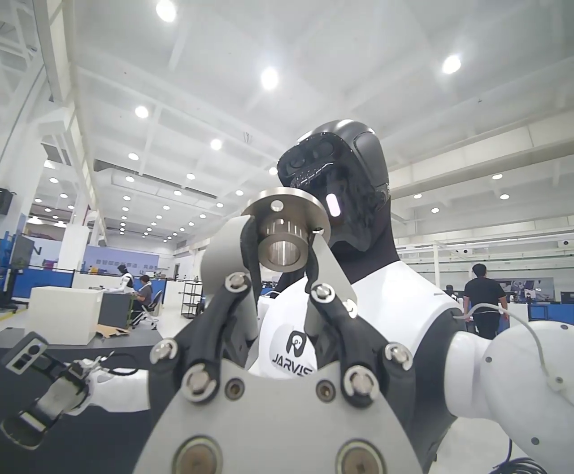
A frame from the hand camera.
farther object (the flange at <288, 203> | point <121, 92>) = Point <121, 92>
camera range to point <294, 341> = 0.29 meters
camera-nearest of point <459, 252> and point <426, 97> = Point <426, 97>
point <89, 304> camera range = 0.97 meters
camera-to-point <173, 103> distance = 4.03 meters
